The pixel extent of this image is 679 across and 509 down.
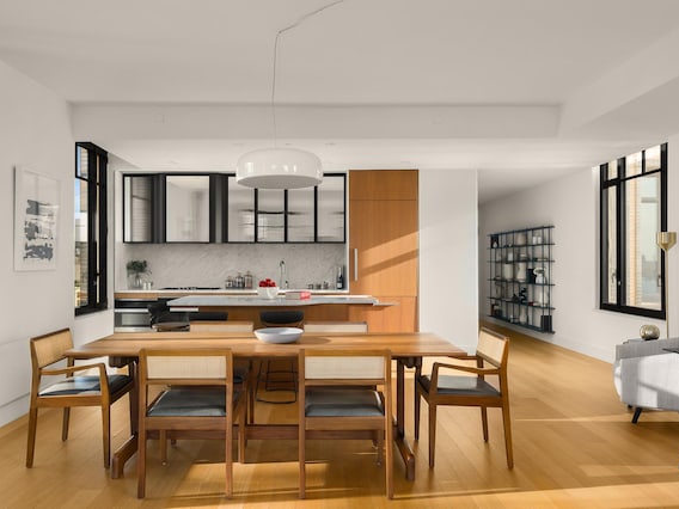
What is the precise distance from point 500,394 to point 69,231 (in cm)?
416

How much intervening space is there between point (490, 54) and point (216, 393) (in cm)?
305

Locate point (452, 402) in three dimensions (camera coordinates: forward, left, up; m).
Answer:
(3.42, -0.67, -0.87)

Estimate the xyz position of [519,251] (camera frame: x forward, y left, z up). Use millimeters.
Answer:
(10010, -3100, 52)

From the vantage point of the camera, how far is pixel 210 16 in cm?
355

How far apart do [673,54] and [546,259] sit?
5.30 meters

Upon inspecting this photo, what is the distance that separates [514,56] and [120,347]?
3419 millimetres

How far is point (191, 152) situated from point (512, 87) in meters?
3.34

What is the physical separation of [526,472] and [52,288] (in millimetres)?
4119

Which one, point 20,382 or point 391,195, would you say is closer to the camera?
point 20,382

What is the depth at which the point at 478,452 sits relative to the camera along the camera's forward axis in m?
3.74

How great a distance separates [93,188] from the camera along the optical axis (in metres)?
6.67

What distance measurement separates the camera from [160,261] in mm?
8478

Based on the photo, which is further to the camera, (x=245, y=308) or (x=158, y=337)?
(x=245, y=308)

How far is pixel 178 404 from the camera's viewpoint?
3.08 meters

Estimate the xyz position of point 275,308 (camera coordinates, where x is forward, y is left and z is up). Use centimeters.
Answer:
(556, 62, -53)

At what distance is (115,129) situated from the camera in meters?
5.50

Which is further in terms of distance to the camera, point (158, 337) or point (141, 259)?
point (141, 259)

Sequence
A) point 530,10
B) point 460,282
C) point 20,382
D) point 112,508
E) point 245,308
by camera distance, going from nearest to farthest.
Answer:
point 112,508
point 530,10
point 20,382
point 245,308
point 460,282

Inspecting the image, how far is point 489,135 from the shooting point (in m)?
5.66

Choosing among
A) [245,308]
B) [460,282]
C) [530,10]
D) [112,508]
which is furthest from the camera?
[460,282]

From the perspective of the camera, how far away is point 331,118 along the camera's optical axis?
5578 mm

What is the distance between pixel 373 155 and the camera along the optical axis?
6525 mm
